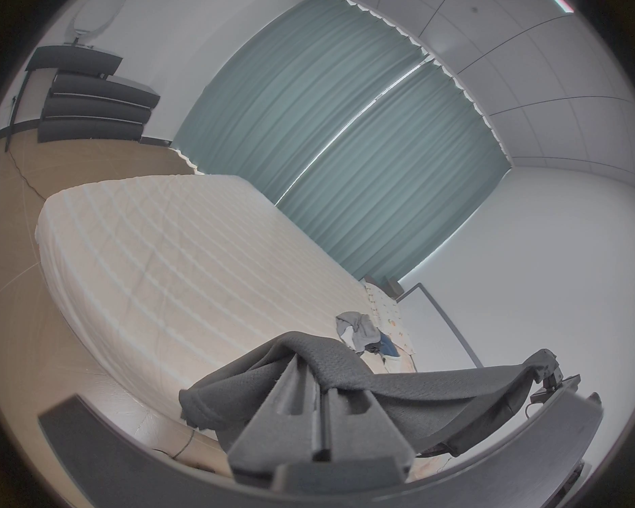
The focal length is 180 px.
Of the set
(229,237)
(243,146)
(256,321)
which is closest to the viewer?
(256,321)

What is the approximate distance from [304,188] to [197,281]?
59.86 inches

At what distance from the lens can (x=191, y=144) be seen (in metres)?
1.61

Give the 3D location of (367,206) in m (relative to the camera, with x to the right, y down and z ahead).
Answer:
(0.521, -0.500, 1.775)

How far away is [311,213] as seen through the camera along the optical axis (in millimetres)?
1850

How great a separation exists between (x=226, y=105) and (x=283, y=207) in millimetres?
1366

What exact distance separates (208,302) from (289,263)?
547 mm

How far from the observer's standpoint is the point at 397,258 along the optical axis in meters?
1.97

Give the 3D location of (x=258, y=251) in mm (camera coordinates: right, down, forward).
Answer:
(-284, -11, 830)

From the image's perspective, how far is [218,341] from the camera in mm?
385

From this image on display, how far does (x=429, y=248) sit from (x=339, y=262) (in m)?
1.11

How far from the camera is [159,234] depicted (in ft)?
1.46

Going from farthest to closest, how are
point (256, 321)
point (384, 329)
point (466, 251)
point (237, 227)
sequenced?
1. point (466, 251)
2. point (384, 329)
3. point (237, 227)
4. point (256, 321)

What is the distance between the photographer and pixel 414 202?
171.1cm

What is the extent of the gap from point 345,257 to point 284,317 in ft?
4.77

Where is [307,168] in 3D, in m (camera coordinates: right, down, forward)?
(-0.104, -0.870, 1.678)

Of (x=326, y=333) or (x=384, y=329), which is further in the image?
(x=384, y=329)

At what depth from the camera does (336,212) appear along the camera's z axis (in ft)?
6.00

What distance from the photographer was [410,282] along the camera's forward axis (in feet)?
6.14

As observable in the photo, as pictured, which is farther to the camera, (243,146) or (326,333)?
(243,146)

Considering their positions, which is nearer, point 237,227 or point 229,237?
point 229,237

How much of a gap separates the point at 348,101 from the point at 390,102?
436 mm

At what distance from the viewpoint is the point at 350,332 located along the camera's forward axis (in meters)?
0.81
